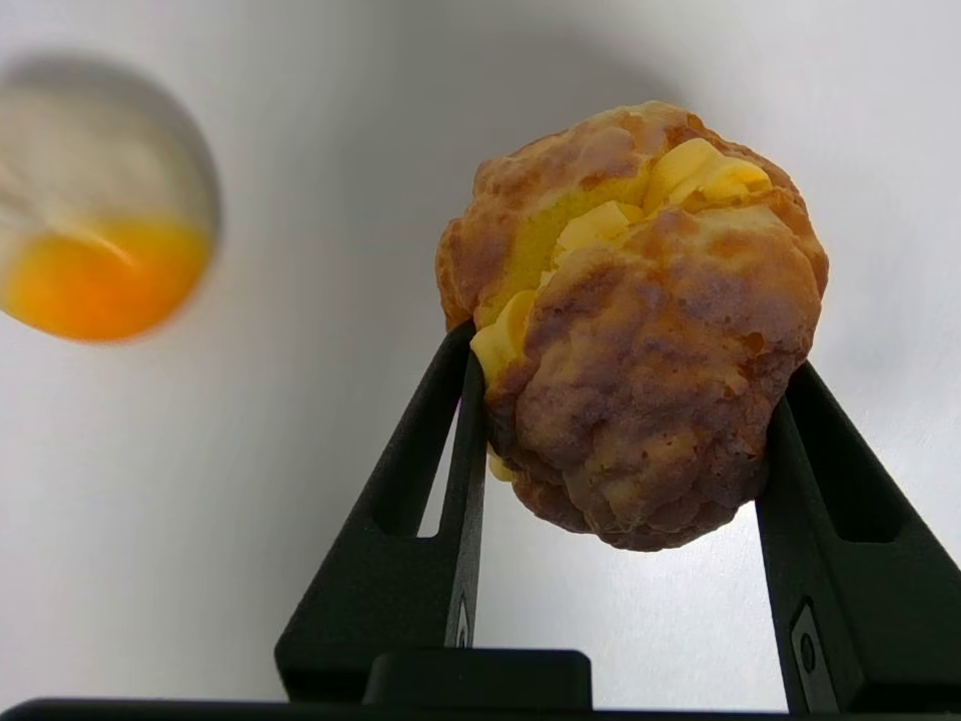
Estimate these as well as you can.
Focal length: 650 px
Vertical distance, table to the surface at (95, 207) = 34 mm
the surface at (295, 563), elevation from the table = 0 mm
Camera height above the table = 192 mm
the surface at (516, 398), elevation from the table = 87 mm
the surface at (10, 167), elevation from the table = 34 mm
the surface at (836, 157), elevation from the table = 0 mm
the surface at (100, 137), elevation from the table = 32 mm
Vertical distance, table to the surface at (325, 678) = 135 mm
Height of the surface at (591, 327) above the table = 93 mm
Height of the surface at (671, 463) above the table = 98 mm
